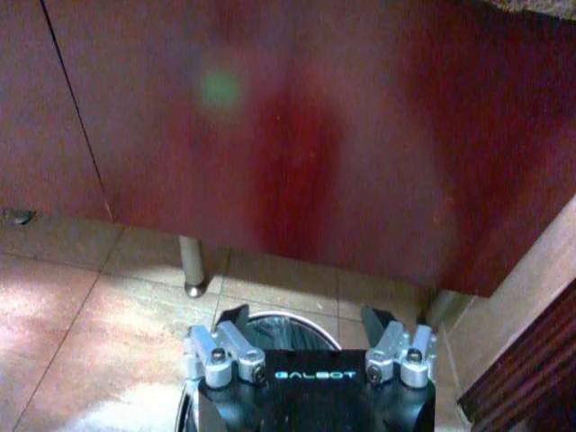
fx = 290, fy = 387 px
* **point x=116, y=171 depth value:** 50.6 cm.
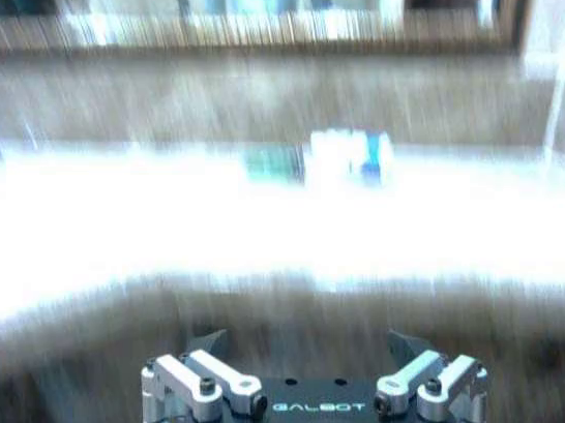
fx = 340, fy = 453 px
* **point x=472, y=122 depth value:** 58.5 cm.
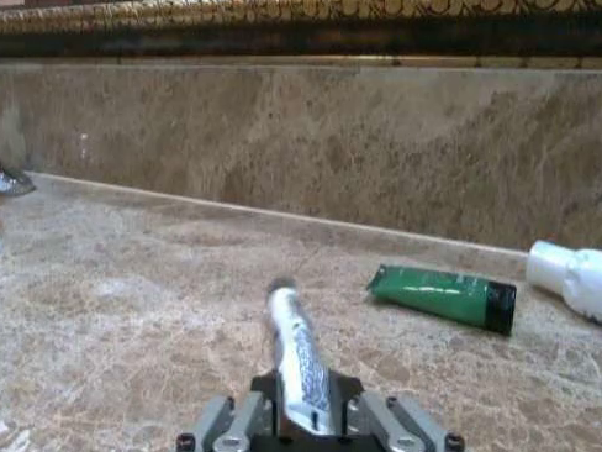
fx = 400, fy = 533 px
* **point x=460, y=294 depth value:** 28.1 cm.
